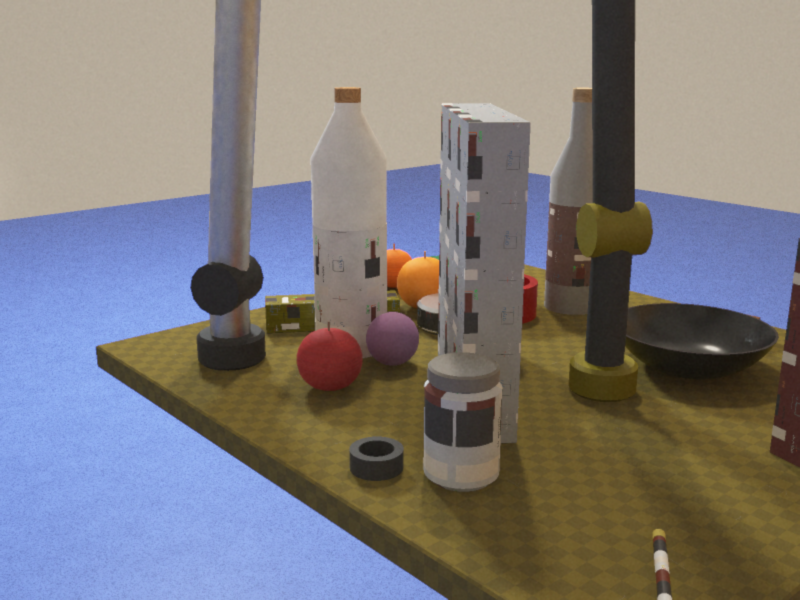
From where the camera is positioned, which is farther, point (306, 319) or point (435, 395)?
point (306, 319)

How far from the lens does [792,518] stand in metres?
0.701

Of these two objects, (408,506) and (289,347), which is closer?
(408,506)

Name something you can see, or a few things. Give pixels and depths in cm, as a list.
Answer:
- jar (462, 421): 71.7 cm

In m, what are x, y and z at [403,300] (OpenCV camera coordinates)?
(0.005, 0.001, 1.222)

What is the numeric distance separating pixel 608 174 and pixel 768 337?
29.7 cm

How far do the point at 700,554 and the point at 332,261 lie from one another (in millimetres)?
524

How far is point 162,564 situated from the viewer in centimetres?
176.8

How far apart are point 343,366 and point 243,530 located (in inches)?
43.11

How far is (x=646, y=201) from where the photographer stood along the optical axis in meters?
5.571

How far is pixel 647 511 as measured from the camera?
28.01 inches

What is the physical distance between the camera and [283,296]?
115.5 centimetres

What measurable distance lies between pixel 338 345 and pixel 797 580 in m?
0.482

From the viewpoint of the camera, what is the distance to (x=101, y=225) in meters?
4.864

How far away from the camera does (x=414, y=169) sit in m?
6.861

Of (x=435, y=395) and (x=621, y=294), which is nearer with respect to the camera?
(x=435, y=395)

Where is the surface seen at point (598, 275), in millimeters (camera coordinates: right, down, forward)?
(204, -25, 900)

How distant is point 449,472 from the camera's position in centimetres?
73.3
